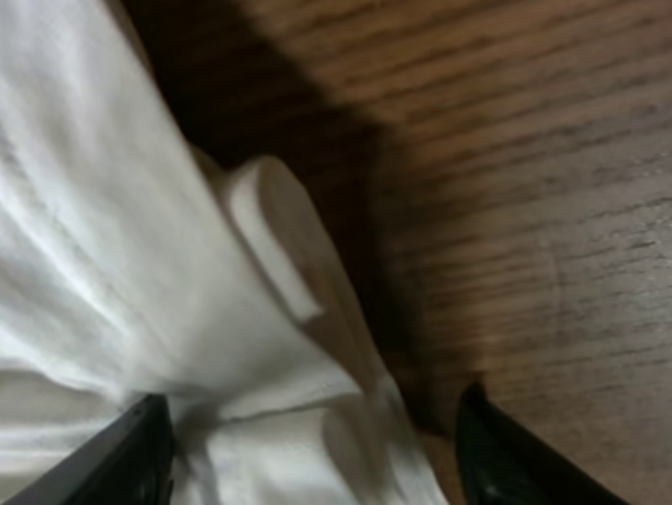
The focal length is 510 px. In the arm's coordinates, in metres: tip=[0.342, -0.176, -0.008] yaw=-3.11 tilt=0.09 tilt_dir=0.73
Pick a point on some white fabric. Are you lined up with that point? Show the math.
White fabric: at (68, 275)
Going straight down, the gripper lands at: (324, 420)
Gap right in the picture ~ -0.034 m
Gap up in the picture ~ 0.039 m
Picture right, in the arm's axes = (cos(yaw), sin(yaw)) = (cos(-3.11), sin(-3.11)) = (-1.000, -0.032)
Picture up, in the arm's axes = (-sin(yaw), cos(yaw)) = (0.032, -1.000)
Move = gap right * picture right + gap up * picture up = -0.034 * (-1.000, -0.032) + 0.039 * (0.032, -1.000) = (0.035, -0.038) m
New position = tip + move = (0.342, -0.176) + (0.035, -0.038) = (0.377, -0.214) m
Length of the move = sqrt(0.035**2 + (-0.038)**2) = 0.052 m
Lined up (within 0.02 m)? 0.052 >= 0.02, so no
